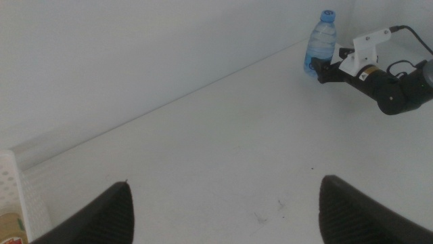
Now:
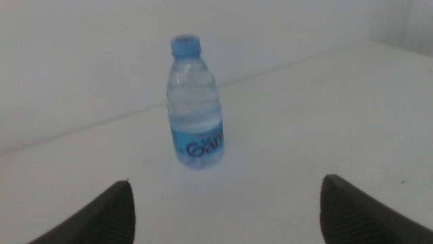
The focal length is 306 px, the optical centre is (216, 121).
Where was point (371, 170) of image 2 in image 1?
[303, 153]
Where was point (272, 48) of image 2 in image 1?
[247, 48]
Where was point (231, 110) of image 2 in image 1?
[218, 103]
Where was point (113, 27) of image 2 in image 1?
[133, 58]
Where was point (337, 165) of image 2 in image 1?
[285, 149]
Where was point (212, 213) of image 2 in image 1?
[211, 185]
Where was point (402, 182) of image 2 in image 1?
[319, 161]
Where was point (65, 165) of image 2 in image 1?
[112, 153]
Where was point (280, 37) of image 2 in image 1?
[253, 40]
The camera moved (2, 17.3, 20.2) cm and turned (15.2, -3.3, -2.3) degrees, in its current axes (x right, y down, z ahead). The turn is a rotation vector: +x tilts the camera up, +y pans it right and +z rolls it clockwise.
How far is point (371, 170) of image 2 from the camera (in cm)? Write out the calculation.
Same point in image 1: (303, 153)
Lens distortion: small
Without the rotation = (303, 153) rotated by (-15.2, 3.3, 2.3) degrees = (326, 245)
Shift in y = 245 - 170 = 75 px
Pixels from centre = 245 - 121 = 124 px
Depth = (focal length * move down - pixels from centre * move ahead) / shift = (306 * 17.3 - 124 * 20.2) / 75 = (5293.8 - 2504.8) / 75 = 2789 / 75 = 37.2 cm
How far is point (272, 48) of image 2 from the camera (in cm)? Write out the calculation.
Same point in image 1: (247, 48)
Lens distortion: small
Without the rotation = (247, 48) rotated by (-15.2, 3.3, 2.3) degrees = (265, 132)
Shift in y = 132 - 48 = 84 px
Pixels from centre = 132 - 121 = 11 px
Depth = (focal length * move down - pixels from centre * move ahead) / shift = (306 * 17.3 - 11 * 20.2) / 84 = (5293.8 - 222.2) / 84 = 5071.6 / 84 = 60.4 cm
